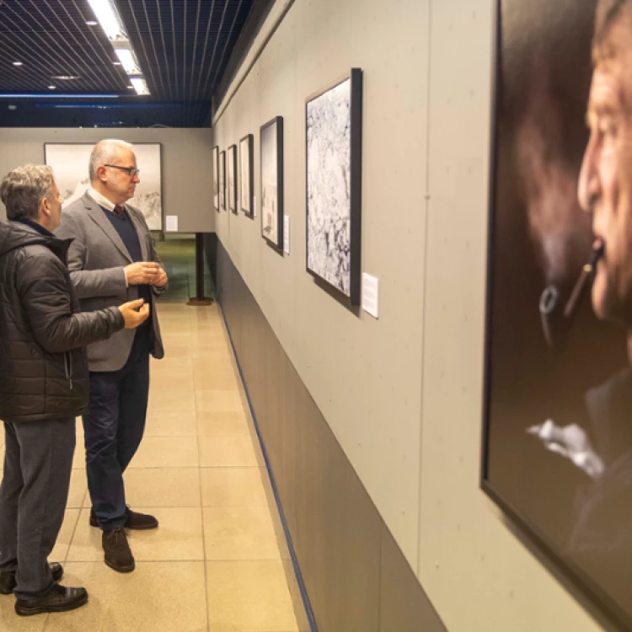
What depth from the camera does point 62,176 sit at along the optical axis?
11.7m

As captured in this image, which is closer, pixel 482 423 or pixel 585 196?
pixel 585 196

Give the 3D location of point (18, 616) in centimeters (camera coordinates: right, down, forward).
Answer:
(-133, 134, 349)

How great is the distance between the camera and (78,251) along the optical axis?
3.74 m

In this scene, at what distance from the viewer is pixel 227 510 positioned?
15.6 ft

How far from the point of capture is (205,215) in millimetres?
12062

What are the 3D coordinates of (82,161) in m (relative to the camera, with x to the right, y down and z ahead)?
(-3.53, -2.33, 11.80)

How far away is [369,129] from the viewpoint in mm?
2096

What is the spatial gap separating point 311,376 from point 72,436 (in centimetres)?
109

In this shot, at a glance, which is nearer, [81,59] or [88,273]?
[88,273]

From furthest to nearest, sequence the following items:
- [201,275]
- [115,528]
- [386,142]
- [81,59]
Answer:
[201,275], [81,59], [115,528], [386,142]

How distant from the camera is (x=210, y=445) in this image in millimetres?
5918

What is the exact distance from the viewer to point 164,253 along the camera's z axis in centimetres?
2241

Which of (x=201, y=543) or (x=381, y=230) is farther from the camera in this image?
(x=201, y=543)

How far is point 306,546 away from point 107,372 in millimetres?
1289

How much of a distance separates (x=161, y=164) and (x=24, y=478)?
9.05m

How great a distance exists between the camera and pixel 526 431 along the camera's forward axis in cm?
107

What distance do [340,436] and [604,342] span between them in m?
1.80

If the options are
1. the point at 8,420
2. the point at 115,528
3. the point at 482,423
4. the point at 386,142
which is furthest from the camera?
the point at 115,528

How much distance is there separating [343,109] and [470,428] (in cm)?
123

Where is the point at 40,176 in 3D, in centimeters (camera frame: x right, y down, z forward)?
(-112, -57, 317)

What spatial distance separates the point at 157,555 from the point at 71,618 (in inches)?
26.8

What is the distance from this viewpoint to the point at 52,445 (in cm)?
329
